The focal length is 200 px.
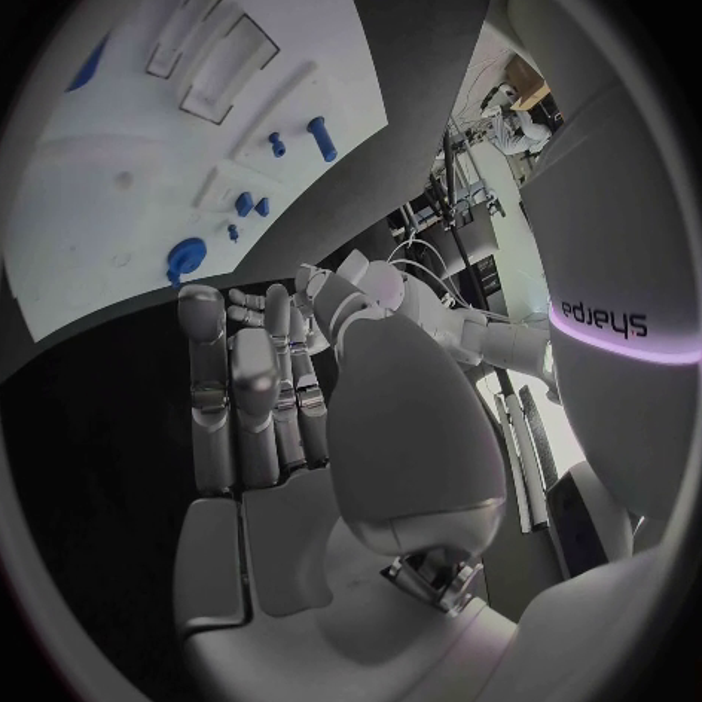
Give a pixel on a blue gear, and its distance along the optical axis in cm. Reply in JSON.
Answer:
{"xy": [183, 261], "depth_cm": 21.2}

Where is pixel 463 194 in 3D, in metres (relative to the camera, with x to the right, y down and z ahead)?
(0.873, -0.964, 1.228)

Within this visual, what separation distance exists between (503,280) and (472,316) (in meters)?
3.023

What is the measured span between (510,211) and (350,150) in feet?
10.766

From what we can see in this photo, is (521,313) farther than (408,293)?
Yes

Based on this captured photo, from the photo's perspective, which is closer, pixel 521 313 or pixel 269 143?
pixel 269 143

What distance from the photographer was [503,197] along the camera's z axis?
81.28 inches

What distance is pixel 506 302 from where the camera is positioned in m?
2.588

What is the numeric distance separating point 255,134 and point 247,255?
267mm

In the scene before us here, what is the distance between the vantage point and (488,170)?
2009 millimetres

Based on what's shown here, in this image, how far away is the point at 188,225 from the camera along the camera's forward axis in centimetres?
18.1

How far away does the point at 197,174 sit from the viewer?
0.133 metres

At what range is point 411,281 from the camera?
35.6 cm

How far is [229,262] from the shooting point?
0.341m

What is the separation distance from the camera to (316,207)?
374 mm

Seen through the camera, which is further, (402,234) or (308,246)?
(402,234)

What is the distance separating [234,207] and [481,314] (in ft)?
1.814

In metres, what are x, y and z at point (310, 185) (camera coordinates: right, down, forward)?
(-0.066, -0.218, 0.282)
